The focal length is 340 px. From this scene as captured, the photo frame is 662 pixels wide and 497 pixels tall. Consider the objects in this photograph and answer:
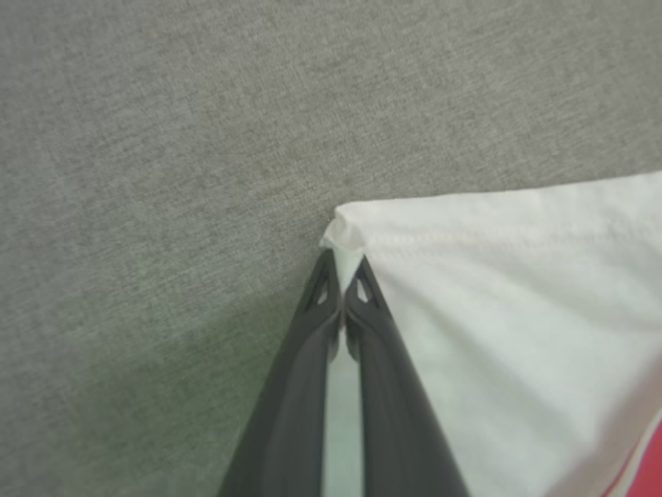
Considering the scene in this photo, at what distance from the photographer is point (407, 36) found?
10.7 centimetres

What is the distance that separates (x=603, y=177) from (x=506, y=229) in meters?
0.042

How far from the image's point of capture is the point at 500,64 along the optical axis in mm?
110

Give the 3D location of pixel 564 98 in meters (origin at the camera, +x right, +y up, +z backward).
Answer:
(0.080, 0.051, -0.112)

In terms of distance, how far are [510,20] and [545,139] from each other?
0.141 ft

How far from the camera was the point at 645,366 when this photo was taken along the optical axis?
0.109 meters

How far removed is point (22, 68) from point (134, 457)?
0.407 feet

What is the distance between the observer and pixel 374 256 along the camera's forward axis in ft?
0.345

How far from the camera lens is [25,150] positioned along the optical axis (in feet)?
0.315

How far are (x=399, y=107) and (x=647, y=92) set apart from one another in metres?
0.093

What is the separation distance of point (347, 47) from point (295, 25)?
0.059 feet

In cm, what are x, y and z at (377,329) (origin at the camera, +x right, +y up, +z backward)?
(1.0, -1.8, -7.6)

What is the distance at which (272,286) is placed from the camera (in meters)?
0.102

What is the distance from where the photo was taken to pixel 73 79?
98mm

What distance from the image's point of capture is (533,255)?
4.26 inches

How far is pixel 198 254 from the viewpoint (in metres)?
0.099

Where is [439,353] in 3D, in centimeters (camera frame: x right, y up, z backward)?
(3.4, -3.2, -10.5)

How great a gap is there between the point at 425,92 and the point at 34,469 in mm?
167
